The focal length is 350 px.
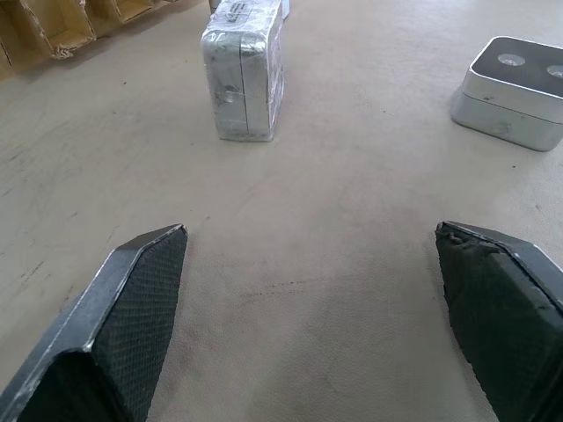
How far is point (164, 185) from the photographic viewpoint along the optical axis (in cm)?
12.2

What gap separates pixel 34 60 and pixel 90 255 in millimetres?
143

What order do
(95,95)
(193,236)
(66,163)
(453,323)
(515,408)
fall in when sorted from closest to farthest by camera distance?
(515,408) < (453,323) < (193,236) < (66,163) < (95,95)

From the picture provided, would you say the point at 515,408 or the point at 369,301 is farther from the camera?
the point at 369,301

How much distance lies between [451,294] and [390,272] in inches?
0.64

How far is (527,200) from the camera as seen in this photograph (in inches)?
4.42

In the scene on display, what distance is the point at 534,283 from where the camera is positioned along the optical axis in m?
0.063

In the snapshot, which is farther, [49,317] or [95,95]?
[95,95]

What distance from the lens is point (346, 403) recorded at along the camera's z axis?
0.076 meters

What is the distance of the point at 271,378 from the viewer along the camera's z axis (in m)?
0.080

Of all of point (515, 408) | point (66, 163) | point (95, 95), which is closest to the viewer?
point (515, 408)

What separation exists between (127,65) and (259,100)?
99 millimetres

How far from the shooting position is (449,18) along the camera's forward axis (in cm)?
20.3

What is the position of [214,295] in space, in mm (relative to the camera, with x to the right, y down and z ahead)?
(-17, 23, 94)

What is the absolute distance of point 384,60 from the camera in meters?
0.175

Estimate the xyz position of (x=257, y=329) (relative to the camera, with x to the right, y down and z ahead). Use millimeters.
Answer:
(-5, 30, 88)

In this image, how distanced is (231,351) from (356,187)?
0.066m

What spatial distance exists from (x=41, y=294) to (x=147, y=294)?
1.72 inches

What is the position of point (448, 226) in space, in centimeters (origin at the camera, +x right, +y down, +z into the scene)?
(4.6, 0.4, 9.3)

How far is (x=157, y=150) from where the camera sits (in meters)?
0.135

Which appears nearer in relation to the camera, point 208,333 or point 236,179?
point 208,333

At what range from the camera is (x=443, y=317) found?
89mm

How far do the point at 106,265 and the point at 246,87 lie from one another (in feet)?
0.257
